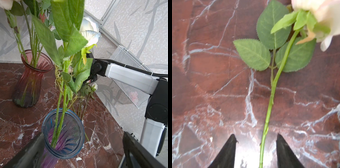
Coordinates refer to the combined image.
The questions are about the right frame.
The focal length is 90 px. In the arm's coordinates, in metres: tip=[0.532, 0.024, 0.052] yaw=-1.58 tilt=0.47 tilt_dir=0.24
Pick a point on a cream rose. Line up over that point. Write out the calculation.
Cream rose: pixel (327, 17)
Spot straight below the gripper: (259, 122)
Gap right in the image ≈ 0.068 m
Gap up in the image ≈ 0.111 m
Image right, in the arm's axes = (cos(yaw), sin(yaw)) = (cos(-1.58), sin(-1.58)) = (-0.009, -1.000)
Image up, in the arm's axes = (-sin(yaw), cos(yaw)) = (1.000, -0.009)
Move = gap right × image right + gap up × image up = 0.068 × (-0.009, -1.000) + 0.111 × (1.000, -0.009) = (0.110, -0.069) m
Goal = tip + move = (0.532, 0.024) + (0.110, -0.069) = (0.642, -0.045) m
Distance to move = √(0.110² + (-0.069)²) = 0.130 m
Lined up before moving (within 0.02 m)? 0.130 ≥ 0.02, so no
